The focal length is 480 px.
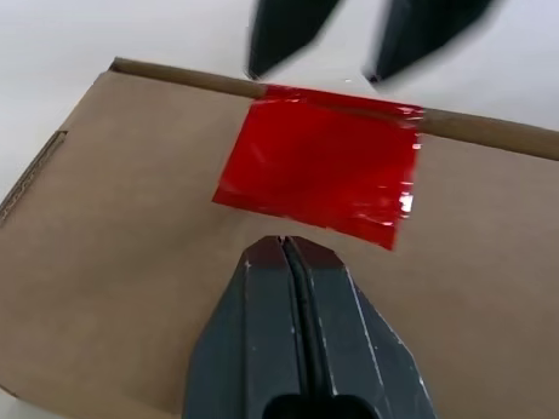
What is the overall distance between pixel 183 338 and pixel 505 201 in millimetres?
79

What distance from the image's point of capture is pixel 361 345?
0.06 m

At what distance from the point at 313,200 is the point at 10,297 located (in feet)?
0.23

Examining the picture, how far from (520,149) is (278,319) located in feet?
0.31

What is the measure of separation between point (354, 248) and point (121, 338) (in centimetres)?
5.3

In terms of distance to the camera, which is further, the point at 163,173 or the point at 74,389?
the point at 163,173

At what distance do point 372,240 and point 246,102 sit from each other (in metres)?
0.06

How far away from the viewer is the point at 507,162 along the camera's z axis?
120mm

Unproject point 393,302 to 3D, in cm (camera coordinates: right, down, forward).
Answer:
(2.3, 1.9, 9.9)

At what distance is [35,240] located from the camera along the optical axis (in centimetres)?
10.8

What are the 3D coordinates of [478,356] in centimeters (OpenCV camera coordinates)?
(3.8, 2.8, 9.2)

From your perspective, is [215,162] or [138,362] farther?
[215,162]

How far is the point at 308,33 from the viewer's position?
0.16 m

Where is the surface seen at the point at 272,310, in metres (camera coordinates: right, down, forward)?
(-0.001, 0.014, 0.066)

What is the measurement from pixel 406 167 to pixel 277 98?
4.2 centimetres

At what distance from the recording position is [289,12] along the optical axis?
0.16 metres

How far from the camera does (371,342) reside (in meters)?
0.06

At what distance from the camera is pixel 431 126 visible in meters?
0.13

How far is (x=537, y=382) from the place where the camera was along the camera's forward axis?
0.09 meters

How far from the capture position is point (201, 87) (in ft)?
0.48
